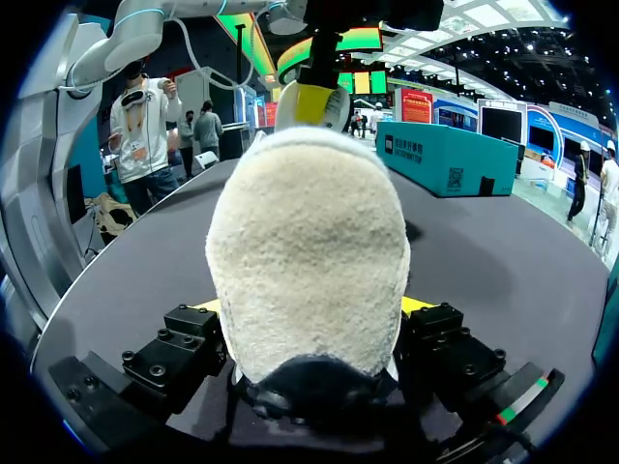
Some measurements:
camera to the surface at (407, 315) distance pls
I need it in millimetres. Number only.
78
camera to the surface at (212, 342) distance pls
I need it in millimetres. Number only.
66
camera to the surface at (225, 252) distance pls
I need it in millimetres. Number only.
55
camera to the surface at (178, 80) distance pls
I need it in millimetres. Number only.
3190
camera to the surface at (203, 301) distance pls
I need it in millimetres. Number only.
149
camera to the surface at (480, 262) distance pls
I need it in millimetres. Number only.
168
